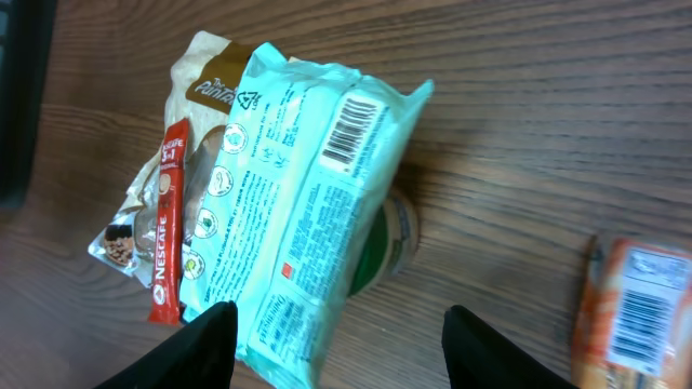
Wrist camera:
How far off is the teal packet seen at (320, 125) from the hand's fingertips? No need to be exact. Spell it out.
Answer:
seven centimetres
